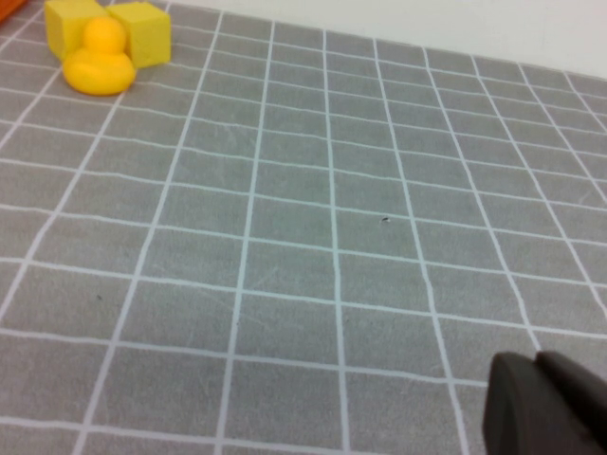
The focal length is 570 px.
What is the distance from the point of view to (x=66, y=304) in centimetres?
25.6

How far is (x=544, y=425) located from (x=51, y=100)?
386 mm

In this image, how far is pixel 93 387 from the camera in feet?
0.744

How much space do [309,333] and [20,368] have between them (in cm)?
12.2

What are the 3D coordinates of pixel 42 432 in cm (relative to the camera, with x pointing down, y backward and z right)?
(6.9, -20.9, -9.3)

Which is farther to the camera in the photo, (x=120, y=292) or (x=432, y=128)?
(x=432, y=128)

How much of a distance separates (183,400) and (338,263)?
0.117 metres

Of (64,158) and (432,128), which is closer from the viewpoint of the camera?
(64,158)

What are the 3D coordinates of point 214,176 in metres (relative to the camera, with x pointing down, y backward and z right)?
(-0.041, -0.353, -0.052)

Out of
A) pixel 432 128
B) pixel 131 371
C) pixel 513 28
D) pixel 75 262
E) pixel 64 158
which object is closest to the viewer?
pixel 131 371

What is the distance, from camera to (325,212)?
0.343 metres

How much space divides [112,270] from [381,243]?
14.8cm

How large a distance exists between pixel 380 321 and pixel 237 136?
0.180 meters

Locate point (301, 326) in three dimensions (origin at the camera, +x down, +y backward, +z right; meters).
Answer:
(0.040, -0.269, 0.001)

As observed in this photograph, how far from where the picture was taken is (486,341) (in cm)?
28.2

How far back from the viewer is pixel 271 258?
0.303 m

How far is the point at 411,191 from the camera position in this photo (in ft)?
1.235

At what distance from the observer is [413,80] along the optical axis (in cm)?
51.1

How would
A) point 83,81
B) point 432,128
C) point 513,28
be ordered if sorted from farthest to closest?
point 513,28 → point 432,128 → point 83,81

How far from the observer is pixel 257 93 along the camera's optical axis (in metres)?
0.449

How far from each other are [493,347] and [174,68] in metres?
0.323

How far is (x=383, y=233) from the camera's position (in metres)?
0.337
